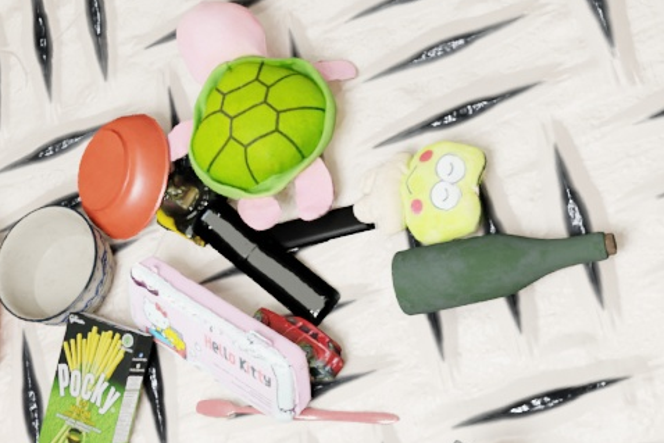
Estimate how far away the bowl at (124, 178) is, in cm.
120.4
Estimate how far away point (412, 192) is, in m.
1.05
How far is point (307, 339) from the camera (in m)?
1.07
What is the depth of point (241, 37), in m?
1.10
